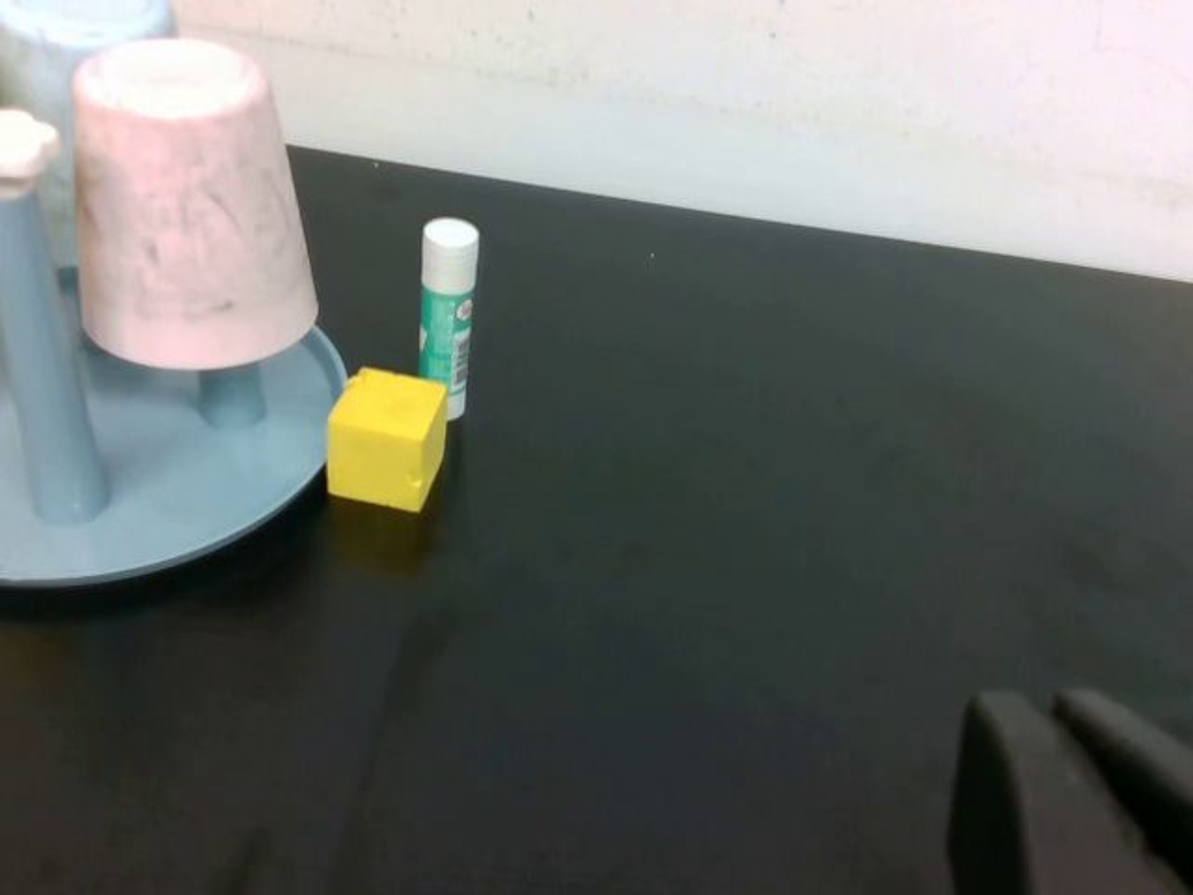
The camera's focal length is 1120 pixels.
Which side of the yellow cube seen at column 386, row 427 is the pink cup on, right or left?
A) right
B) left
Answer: B
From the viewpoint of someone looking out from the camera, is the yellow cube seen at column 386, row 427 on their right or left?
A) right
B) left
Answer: B
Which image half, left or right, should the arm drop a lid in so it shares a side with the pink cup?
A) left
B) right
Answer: A
